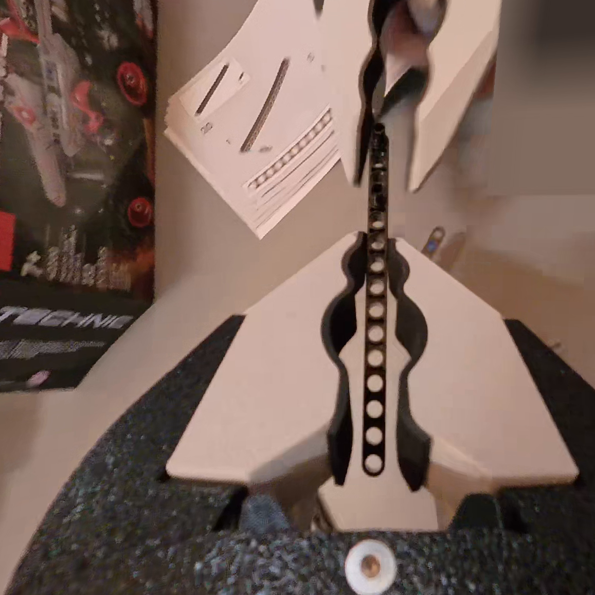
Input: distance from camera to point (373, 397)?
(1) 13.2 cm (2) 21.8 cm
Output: (1)
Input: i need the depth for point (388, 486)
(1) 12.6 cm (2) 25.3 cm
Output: (2)
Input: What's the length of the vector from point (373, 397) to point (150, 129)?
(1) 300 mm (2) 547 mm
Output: (1)
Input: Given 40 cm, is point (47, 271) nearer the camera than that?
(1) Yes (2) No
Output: (1)
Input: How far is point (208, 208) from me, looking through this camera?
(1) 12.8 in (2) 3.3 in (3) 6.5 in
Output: (1)
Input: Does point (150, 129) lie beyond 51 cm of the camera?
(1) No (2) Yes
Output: (1)
